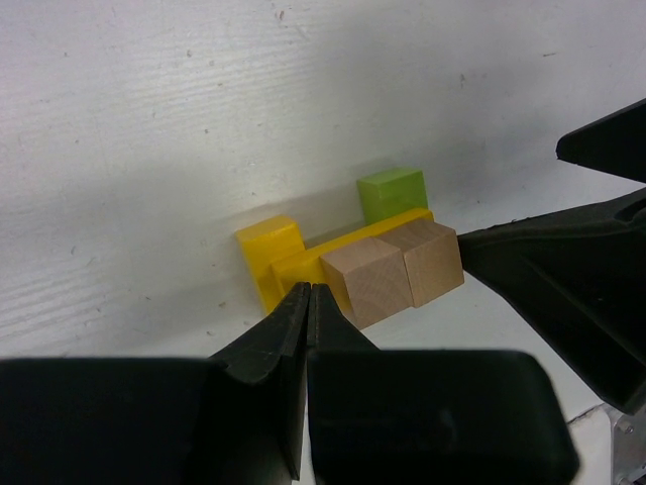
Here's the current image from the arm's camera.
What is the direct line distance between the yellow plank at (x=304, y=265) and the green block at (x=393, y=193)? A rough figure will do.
Estimated: 6 centimetres.
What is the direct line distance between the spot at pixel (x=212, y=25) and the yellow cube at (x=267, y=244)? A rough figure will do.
Estimated: 9 centimetres.
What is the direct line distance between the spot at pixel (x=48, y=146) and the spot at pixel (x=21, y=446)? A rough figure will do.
Estimated: 16 centimetres.
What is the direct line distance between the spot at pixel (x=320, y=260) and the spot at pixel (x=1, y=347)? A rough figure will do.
Estimated: 14 centimetres.
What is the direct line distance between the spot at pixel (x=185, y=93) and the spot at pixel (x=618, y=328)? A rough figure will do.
Estimated: 19 centimetres.
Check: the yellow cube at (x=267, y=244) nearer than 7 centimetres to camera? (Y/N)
N
